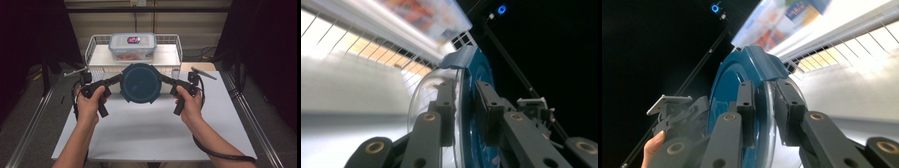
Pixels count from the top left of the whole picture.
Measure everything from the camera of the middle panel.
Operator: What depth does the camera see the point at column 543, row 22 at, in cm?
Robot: I'd say 117.4 cm.
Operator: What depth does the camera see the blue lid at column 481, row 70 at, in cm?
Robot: I'd say 16.5 cm.
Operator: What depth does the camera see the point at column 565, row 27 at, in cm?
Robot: I'd say 109.8 cm.
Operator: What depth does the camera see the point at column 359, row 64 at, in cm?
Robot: I'd say 35.3 cm.
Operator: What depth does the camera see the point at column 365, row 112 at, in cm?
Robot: I'd say 30.3 cm.
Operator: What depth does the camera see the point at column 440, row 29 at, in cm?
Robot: I'd say 22.5 cm.
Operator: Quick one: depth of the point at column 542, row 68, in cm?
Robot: It's roughly 116.5 cm from the lens.
